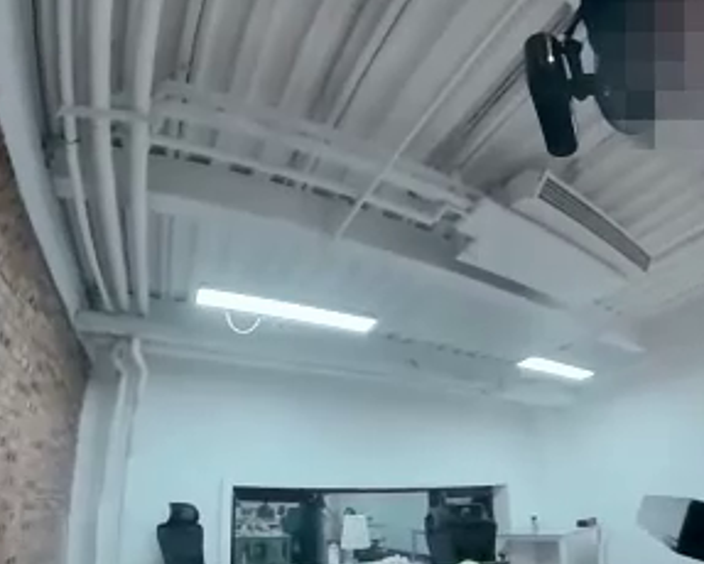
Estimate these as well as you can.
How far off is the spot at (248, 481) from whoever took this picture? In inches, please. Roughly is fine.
112 in.
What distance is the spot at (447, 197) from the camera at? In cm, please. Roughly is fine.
Somewhere near 200 cm.
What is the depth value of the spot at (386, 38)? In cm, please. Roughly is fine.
Looks like 158 cm.
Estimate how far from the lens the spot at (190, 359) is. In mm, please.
It's roughly 3196 mm from the lens.
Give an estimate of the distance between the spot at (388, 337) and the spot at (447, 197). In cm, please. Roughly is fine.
Around 197 cm.
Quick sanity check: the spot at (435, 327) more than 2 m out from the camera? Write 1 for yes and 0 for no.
1
